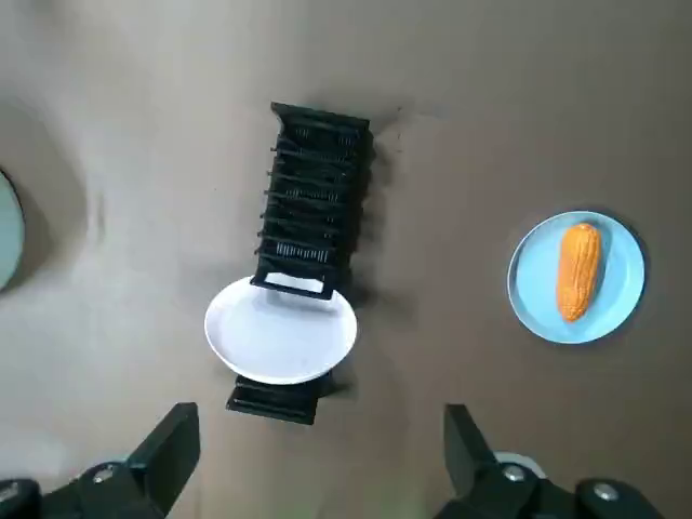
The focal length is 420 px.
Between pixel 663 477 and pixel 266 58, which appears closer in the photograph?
pixel 266 58

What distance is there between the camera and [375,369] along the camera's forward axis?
0.62m

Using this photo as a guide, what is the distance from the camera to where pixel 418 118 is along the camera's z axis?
56.1 cm

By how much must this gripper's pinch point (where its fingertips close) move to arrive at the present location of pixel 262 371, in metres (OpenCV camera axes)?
(-0.085, 0.066, 0.304)

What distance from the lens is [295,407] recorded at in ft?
1.85

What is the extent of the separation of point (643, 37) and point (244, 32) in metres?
0.52

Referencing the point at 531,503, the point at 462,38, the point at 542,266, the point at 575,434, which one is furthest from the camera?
the point at 575,434

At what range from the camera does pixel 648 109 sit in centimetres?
54.8

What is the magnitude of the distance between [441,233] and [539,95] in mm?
220

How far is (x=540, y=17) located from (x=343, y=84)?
0.876ft

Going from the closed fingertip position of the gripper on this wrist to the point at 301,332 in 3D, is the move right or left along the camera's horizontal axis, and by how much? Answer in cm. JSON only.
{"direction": "left", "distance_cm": 5.0}

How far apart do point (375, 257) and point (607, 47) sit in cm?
40.7

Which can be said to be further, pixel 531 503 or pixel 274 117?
pixel 274 117

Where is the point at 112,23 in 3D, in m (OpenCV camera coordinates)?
(-0.314, -0.319, 0.556)

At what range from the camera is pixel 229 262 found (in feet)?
1.97

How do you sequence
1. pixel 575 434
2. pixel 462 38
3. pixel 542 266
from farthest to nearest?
1. pixel 575 434
2. pixel 542 266
3. pixel 462 38

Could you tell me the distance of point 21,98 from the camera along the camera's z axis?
0.58 meters

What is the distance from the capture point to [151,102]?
1.871 feet

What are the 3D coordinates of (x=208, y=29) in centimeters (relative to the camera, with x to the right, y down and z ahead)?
(-18.5, -30.9, 55.3)

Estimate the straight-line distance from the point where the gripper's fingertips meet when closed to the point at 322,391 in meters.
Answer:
0.49

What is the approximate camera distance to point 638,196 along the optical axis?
1.858ft

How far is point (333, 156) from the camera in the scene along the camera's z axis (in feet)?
1.77

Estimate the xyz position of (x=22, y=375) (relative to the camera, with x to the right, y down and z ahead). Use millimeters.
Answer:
(-501, 176, 640)

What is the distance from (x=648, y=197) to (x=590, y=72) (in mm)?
185

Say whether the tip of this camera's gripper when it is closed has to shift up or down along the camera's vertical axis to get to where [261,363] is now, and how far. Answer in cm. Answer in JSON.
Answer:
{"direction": "down", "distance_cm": 6.1}

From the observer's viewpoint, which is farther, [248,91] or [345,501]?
[345,501]

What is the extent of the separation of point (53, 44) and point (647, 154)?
0.81 metres
